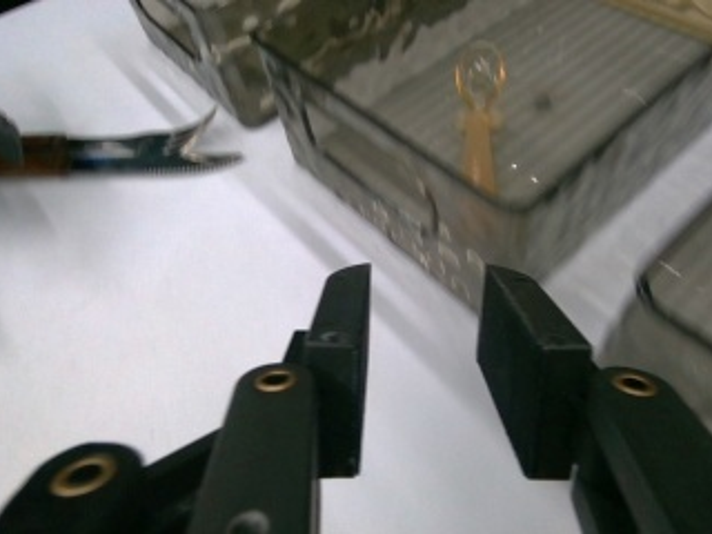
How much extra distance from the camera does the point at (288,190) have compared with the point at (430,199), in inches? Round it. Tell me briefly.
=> 4 inches farther.
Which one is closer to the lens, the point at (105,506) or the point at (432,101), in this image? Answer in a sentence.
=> The point at (105,506) is closest.
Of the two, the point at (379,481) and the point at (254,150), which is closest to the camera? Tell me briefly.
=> The point at (379,481), I think.
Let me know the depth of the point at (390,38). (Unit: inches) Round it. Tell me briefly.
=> Looks like 11 inches.
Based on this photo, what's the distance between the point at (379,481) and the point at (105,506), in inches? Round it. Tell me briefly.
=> Roughly 6 inches in a straight line.
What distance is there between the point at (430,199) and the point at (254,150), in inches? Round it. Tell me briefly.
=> Approximately 6 inches.
